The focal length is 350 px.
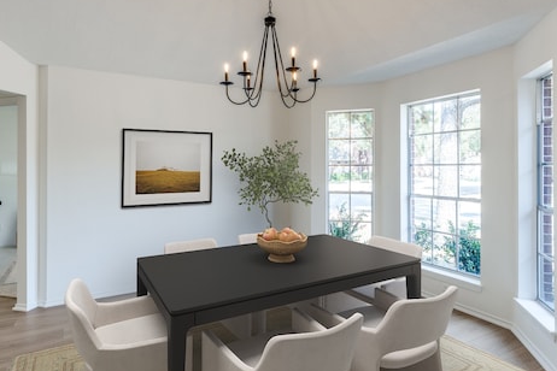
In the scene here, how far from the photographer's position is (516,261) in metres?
3.15

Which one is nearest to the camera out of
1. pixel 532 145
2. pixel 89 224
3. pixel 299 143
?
pixel 532 145

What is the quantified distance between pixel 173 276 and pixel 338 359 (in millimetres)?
1055

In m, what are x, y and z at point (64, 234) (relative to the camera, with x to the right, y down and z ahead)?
(-2.22, 0.50, 3.65)

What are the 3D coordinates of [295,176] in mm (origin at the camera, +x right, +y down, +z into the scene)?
(207, -119, 4301)

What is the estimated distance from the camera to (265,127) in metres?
4.88

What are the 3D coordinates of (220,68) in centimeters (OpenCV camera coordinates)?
(-69, -139, 408)

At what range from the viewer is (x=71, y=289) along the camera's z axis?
74.2 inches

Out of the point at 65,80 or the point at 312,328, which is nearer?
the point at 312,328

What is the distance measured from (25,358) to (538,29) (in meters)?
4.51

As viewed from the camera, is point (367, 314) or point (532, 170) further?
point (532, 170)

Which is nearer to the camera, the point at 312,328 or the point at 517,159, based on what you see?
the point at 312,328

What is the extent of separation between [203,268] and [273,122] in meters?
3.03

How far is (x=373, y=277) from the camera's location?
7.34 feet

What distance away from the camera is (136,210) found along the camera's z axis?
403cm

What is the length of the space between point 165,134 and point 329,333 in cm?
329

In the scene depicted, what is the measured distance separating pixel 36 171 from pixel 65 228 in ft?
2.12

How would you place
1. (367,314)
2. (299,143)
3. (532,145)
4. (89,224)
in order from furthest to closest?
(299,143), (89,224), (532,145), (367,314)

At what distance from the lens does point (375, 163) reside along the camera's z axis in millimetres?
4444

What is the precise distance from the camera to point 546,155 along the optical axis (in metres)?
2.97

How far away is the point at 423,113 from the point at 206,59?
2.54m

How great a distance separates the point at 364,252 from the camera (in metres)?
2.72

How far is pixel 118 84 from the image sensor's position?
12.6 ft
